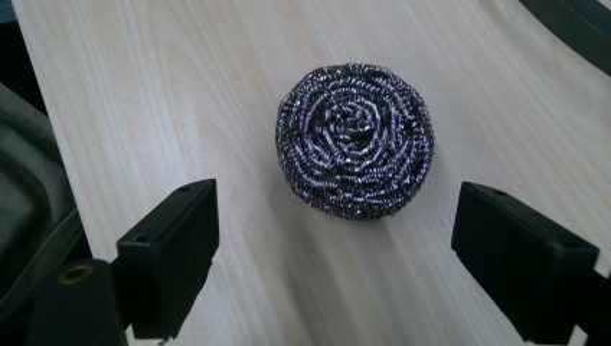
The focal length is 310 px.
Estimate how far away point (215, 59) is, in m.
0.156
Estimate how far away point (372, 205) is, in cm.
10.7
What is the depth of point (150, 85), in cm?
15.3
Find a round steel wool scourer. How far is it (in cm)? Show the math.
Pixel: (355, 140)
Opposite edges: (277, 142), (433, 142)
Size in the image = 433 - 277 = 156 px
True size ~ 5.5 cm
Depth = focal length * true size / size in the image = 310 * 5.5 / 156 = 10.9 cm
